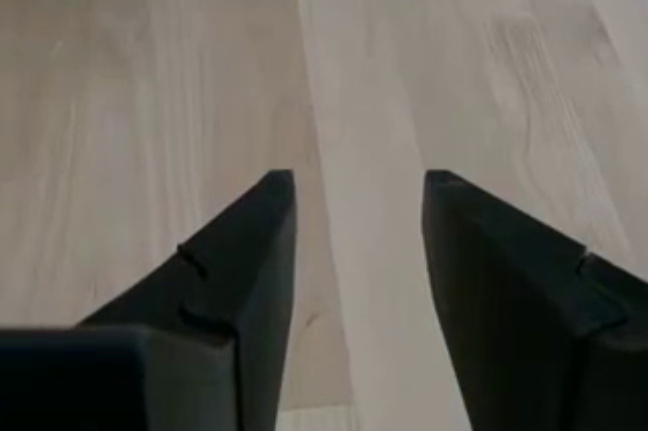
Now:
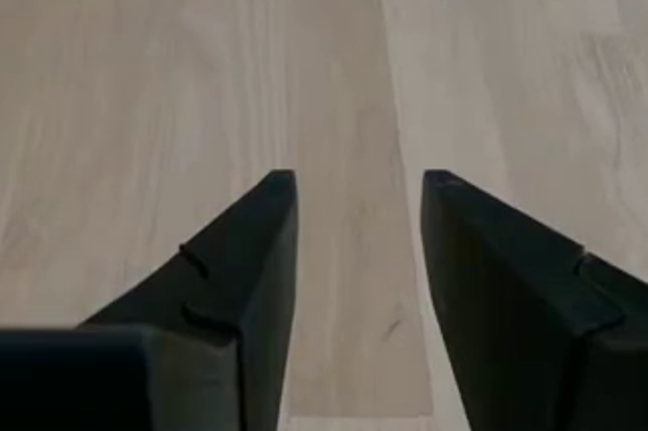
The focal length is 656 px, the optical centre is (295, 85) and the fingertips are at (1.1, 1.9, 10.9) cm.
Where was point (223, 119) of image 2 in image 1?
[135, 118]
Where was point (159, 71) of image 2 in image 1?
[67, 72]
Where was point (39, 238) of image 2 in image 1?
out of view
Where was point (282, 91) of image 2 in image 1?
[197, 88]
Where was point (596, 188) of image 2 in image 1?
[508, 169]
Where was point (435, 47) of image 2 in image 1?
[351, 38]
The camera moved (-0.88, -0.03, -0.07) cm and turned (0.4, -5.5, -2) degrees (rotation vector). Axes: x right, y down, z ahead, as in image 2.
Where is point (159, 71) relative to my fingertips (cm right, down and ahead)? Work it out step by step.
In image 1: (67, 72)
Lens distortion: small
Corrected for the turn = (67, 72) rotated by (-0.4, 5.5, 2) degrees = (136, 70)
Disparity in x = 136 - 159 = -23 px
Pixels from centre = 136 - 295 = -159 px
Depth = (focal length * move right - pixels from centre * move ahead) / disparity = (656 * (-0.88) - (-159) * (-0.07)) / (-23) = (-577.28 - 11.13) / (-23) = -588.41 / (-23) = 25.6 cm
Right of the camera = (x - centre x) * depth / focal length = (159 - 295) * 25.6 / 656 = -5.3 cm
Down from the camera = (y - centre y) * depth / focal length = (71 - 85) * 25.6 / 656 = -0.5 cm
Offset = (right, down, depth) - fingertips = (-5.3, -0.5, 25.6) - (1.1, 1.9, 10.9) = (-6.4, -2.4, 14.7) cm
Between the fingers? no
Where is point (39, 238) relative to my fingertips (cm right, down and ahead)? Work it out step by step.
In image 1: out of view, so can't triangulate
Estimated depth ≈ 21.2 cm
Right of the camera = (x - centre x) * depth / focal length = (39 - 295) * 21.2 / 656 = -8.3 cm
Down from the camera = (y - centre y) * depth / focal length = (238 - 85) * 21.2 / 656 = 4.9 cm
Offset = (right, down, depth) - fingertips = (-8.3, 4.9, 21.2) - (1.1, 1.9, 10.9) = (-9.4, 3.0, 10.3) cm
Between the fingers? no
